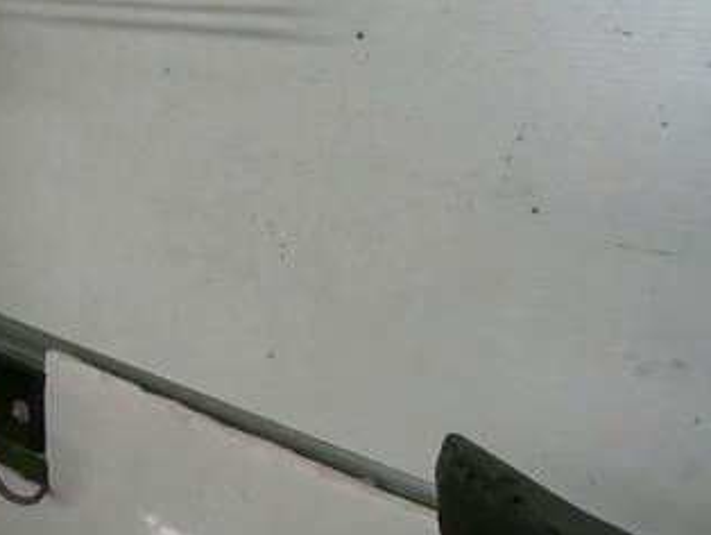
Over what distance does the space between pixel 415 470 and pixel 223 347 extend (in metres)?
0.15

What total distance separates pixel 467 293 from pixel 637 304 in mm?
84

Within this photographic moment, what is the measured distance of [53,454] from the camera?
0.67 m

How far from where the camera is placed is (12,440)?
693 millimetres

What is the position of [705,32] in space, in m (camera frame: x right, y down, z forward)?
(0.143, -0.096, 0.402)

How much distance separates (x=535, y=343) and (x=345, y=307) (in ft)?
0.36

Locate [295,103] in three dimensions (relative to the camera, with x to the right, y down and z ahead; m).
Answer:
(-0.035, -0.091, 0.506)

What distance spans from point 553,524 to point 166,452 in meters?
0.53

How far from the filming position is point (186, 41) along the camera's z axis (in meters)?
0.54

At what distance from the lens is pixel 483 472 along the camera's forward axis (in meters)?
0.13

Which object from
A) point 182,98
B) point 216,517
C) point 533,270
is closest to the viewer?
point 533,270

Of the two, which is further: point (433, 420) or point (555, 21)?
point (433, 420)

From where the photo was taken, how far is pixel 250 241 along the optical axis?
54.0cm

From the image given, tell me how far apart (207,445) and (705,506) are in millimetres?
303

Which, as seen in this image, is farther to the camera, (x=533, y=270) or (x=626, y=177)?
(x=533, y=270)

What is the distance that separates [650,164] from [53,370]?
0.44 meters

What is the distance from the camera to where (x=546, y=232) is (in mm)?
450

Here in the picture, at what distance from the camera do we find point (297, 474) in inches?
21.65

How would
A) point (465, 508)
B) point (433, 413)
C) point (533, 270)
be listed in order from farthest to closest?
point (433, 413) > point (533, 270) > point (465, 508)

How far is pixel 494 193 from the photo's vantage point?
0.46 meters

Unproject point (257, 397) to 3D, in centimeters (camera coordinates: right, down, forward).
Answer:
(-6.3, 8.3, 56.0)

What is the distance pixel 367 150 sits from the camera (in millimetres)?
489

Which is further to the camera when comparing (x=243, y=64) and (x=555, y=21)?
(x=243, y=64)
